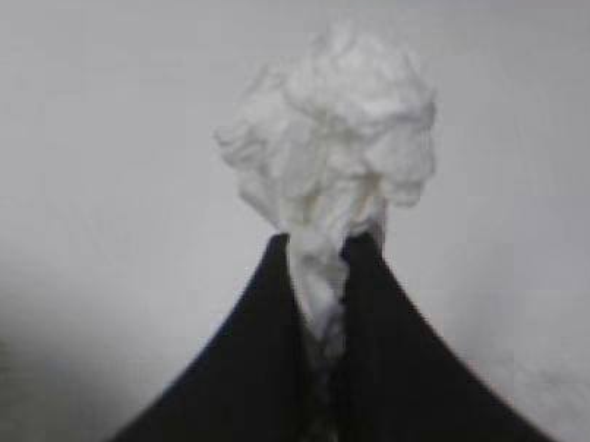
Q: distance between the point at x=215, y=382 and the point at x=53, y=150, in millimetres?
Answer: ~298 mm
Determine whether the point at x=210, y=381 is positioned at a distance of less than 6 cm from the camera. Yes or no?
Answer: No
